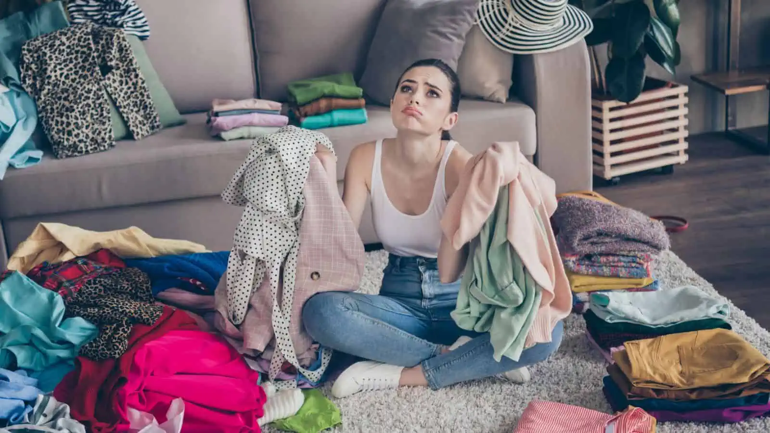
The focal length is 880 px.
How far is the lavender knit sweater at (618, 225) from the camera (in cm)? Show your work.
Opposite edges: (551, 224), (663, 224)
Actual span ≈ 31.4 cm
Span in the image = 663 - 551 = 112 px
Distance from the camera = focal length × actual span / span in the image = 880 × 31.4 / 112 = 246.7 cm
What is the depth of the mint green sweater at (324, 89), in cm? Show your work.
Opposite edges: (289, 98), (362, 89)
Actual span ≈ 25.5 cm
Span in the image = √((362 - 289)² + (98 - 89)²) = 74 px
Distance from the camera = focal length × actual span / span in the image = 880 × 25.5 / 74 = 303.2 cm
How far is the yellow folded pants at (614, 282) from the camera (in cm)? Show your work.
Opposite edges: (566, 274), (653, 281)
Actual span ≈ 24.5 cm
Span in the image = √((653 - 566)² + (281 - 274)²) = 87 px
Distance from the camera = focal length × actual span / span in the image = 880 × 24.5 / 87 = 247.8 cm
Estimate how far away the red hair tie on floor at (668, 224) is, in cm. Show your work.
Opposite edges: (652, 218), (685, 218)
Actual span ≈ 11.6 cm
Span in the image = 685 - 652 = 33 px
Distance from the camera = focal length × actual span / span in the image = 880 × 11.6 / 33 = 309.3 cm
